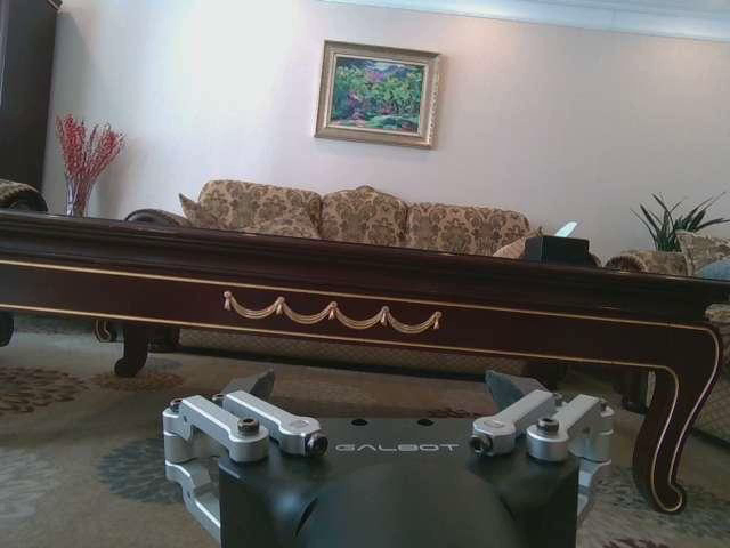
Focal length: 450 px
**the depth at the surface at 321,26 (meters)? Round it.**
3.04 meters

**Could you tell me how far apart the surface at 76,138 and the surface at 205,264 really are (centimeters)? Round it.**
250 centimeters

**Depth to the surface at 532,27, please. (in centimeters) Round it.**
306 centimeters

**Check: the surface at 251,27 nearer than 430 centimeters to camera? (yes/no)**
Yes

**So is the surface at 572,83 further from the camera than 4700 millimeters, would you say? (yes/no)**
No

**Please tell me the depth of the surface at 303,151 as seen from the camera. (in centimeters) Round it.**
304 centimeters

